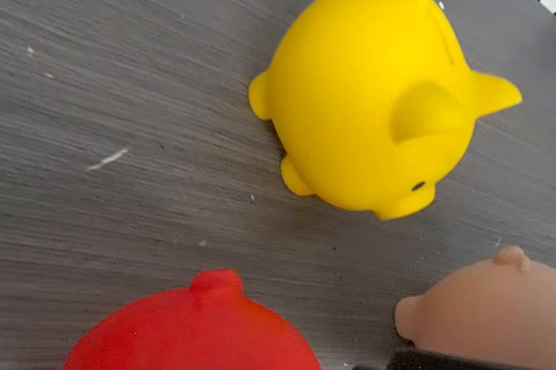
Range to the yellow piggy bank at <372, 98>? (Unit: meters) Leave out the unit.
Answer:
0.206
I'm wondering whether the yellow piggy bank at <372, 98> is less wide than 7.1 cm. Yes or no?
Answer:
no
